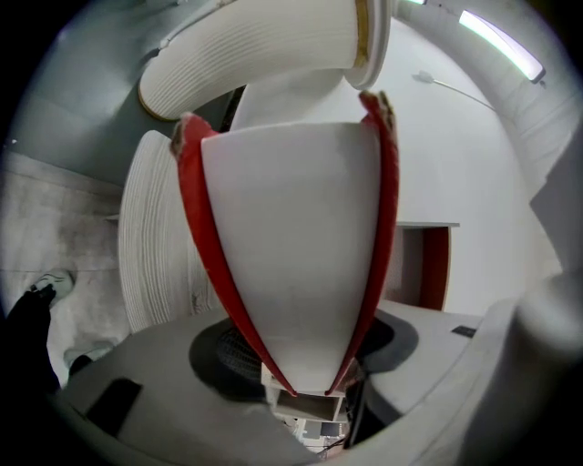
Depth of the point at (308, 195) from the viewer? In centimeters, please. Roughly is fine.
5 cm
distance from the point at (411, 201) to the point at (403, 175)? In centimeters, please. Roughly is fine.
11 cm
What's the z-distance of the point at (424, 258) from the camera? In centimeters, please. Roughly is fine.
38 cm
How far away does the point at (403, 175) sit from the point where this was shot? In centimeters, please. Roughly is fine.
43 cm
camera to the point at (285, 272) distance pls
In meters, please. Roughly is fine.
0.06 m
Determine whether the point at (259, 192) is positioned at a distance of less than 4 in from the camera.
yes
